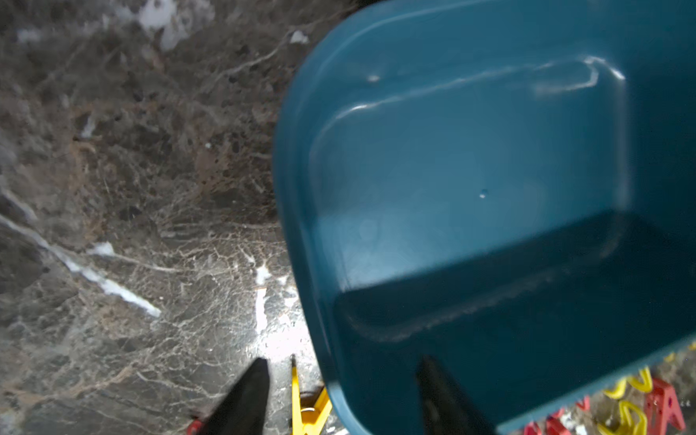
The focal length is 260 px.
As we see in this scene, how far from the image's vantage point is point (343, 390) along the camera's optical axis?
9.9 cm

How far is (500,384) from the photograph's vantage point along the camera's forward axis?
0.134m

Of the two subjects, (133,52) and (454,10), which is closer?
(454,10)

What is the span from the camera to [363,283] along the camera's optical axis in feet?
0.530

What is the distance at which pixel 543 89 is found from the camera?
16.9 cm

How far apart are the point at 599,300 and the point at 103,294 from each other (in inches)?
11.28

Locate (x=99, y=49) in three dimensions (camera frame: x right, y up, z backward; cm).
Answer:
(-11.5, 7.3, -11.9)

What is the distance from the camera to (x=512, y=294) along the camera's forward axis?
184 mm

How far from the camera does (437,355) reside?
155 mm

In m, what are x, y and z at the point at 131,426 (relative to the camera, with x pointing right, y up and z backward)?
(-0.123, -0.111, -0.147)

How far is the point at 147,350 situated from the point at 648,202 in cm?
33.0

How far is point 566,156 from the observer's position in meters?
0.181

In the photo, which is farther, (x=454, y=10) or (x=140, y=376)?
(x=140, y=376)

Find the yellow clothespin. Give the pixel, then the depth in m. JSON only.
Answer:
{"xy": [306, 413], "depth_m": 0.163}

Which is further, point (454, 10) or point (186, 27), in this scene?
point (186, 27)

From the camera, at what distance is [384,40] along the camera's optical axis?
91mm

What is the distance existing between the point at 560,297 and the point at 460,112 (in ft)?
0.429

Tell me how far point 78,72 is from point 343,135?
12.6cm
